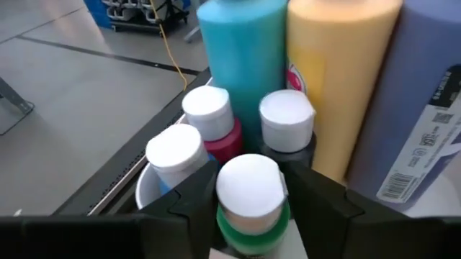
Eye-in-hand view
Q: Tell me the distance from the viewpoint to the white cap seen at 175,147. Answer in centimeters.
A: 10 cm
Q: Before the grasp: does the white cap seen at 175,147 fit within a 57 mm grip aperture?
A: yes
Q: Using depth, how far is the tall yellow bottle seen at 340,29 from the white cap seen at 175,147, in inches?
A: 3 in
